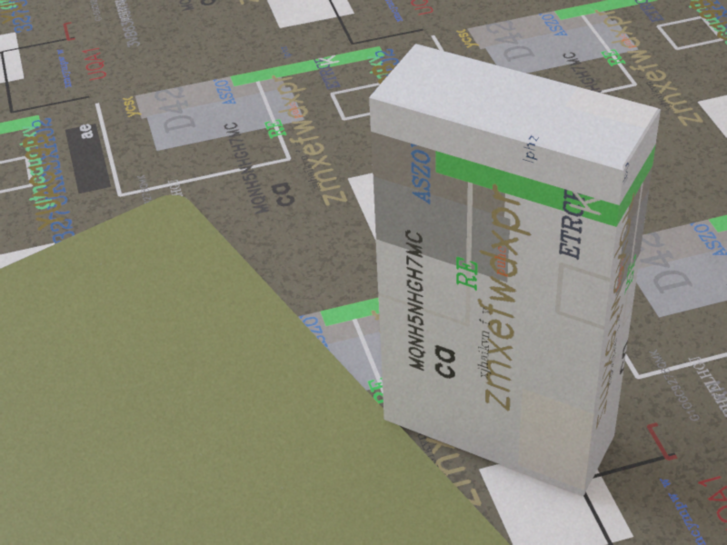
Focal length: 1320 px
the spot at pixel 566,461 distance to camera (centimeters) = 53.9
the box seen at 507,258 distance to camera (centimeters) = 47.9
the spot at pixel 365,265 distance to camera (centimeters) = 65.7
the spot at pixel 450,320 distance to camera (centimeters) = 51.7
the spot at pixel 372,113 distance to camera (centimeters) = 46.6
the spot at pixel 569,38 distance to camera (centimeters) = 79.3
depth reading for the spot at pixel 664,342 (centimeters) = 61.2
